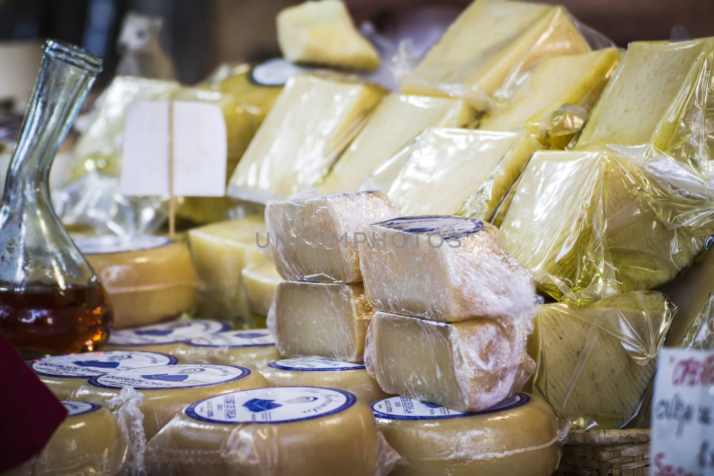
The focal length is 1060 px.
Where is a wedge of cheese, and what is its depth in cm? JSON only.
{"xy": [303, 135], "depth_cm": 97.1}
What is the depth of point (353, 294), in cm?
67.8
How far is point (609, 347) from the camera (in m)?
0.671
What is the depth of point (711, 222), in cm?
68.8
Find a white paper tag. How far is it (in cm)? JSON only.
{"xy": [186, 149], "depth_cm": 94.9}
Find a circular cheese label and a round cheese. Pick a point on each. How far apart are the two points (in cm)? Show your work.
Circular cheese label: pixel (272, 405), depth: about 59.5 cm
Round cheese: pixel (169, 388), depth: about 63.2 cm
Difference in the image plane: about 6.4 cm
Depth difference = 63.2 - 59.5 = 3.7 cm
Straight-line distance = sqrt(difference in the image plane^2 + depth difference^2) = sqrt(6.4^2 + 3.7^2) = 7.4 cm
